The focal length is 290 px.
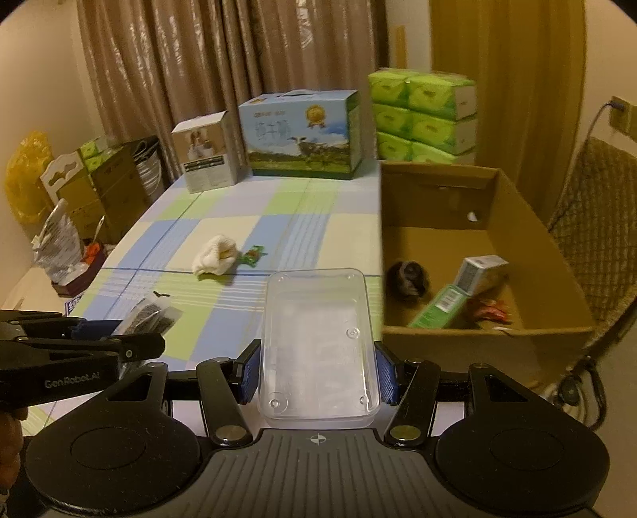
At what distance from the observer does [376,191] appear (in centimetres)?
64.9

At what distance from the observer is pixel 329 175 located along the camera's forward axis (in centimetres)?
70.5

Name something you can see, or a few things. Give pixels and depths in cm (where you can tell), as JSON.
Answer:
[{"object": "green carton", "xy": [438, 307], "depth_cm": 32.4}, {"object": "clear plastic container", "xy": [319, 339]}, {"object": "open cardboard box", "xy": [438, 187], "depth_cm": 46.5}, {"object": "red wrapper", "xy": [492, 311], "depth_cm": 35.4}, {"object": "white carton", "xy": [480, 270], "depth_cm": 31.1}]

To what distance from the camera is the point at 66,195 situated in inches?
38.76

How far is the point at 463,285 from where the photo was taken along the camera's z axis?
33.2 centimetres

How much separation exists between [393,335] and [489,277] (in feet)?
0.71

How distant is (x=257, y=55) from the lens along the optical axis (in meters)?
1.23

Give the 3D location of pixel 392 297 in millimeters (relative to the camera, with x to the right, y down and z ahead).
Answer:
(107, 29, 415)

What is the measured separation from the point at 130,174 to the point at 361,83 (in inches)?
51.13

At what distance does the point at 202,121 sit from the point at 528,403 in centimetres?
80.2

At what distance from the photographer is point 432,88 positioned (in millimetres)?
508

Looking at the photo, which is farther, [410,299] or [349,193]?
[349,193]

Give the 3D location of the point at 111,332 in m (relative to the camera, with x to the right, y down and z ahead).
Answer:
(-0.161, 0.044, 0.192)

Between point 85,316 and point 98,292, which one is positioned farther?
point 98,292

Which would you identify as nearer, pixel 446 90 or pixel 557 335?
pixel 557 335

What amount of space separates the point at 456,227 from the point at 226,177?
569 millimetres

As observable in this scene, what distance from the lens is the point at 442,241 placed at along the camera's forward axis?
0.50 meters

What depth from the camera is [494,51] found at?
0.50m
